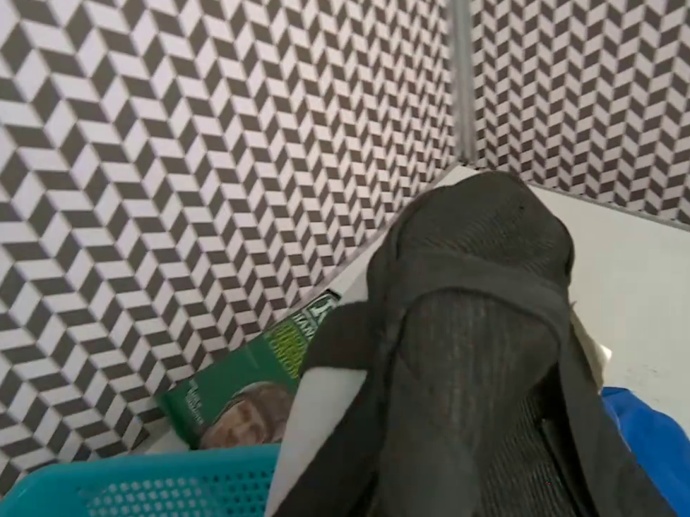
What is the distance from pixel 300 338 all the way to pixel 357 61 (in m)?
0.361

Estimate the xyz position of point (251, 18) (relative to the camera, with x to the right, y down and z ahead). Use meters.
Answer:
(-0.099, -0.247, 0.512)

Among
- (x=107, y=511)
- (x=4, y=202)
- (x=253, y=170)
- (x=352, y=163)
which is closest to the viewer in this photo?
(x=4, y=202)

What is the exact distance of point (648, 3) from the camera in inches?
22.46

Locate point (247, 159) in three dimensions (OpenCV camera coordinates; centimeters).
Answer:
(-11.4, -11.3, 57.7)

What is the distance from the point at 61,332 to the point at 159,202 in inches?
6.00

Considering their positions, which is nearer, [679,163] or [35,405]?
[35,405]

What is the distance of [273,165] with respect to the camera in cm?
60.6

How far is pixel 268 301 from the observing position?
2.251 ft

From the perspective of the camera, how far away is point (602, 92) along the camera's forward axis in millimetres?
673

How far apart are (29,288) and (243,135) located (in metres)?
0.256

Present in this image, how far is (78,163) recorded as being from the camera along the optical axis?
0.452m

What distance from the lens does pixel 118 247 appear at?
509 millimetres

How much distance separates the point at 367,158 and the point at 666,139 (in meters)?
0.438

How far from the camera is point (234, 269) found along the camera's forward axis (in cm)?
62.2

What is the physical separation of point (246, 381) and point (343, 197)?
288 mm

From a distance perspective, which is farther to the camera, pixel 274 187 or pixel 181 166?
pixel 274 187

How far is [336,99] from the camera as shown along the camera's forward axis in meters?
0.641

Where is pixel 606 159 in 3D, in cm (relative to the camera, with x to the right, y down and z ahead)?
(42.5, -15.1, 72.6)

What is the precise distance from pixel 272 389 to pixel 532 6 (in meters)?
0.631

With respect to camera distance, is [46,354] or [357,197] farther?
[357,197]

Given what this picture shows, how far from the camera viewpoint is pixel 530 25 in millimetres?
694

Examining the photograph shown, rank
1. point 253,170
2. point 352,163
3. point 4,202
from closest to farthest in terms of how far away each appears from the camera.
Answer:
point 4,202, point 253,170, point 352,163
